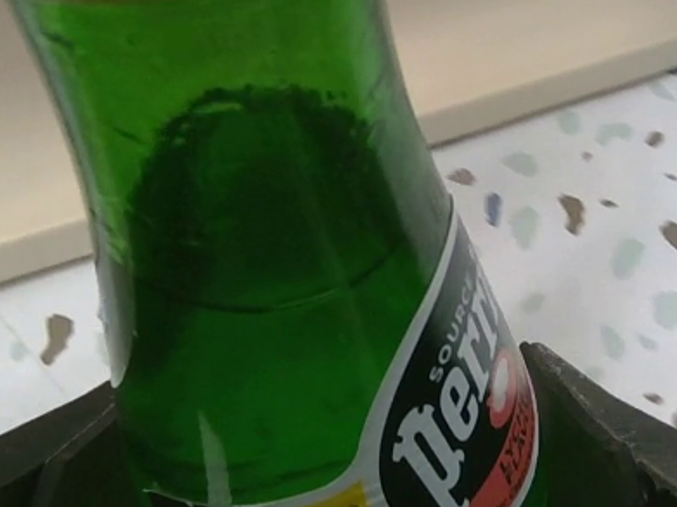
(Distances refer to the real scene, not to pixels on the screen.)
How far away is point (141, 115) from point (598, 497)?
0.258ft

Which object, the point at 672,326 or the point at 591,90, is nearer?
the point at 672,326

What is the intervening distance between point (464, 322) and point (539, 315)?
0.190 m

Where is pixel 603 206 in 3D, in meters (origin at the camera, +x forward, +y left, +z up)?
(0.279, -0.113, 0.020)

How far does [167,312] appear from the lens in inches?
2.56

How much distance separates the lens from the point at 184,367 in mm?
67

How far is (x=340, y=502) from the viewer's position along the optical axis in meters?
0.069

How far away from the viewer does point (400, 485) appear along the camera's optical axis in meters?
0.070

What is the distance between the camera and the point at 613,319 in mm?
253

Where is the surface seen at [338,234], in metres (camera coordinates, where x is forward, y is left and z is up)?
(0.064, 0.000, 0.002)

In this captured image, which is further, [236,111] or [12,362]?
[12,362]

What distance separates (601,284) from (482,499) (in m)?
0.204

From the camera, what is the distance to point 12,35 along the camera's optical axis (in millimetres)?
293

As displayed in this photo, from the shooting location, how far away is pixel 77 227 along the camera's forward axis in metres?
0.249

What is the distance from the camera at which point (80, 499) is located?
0.093 m

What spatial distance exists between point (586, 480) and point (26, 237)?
211 mm

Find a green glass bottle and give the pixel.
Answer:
(300, 329)

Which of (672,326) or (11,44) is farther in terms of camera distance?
(11,44)
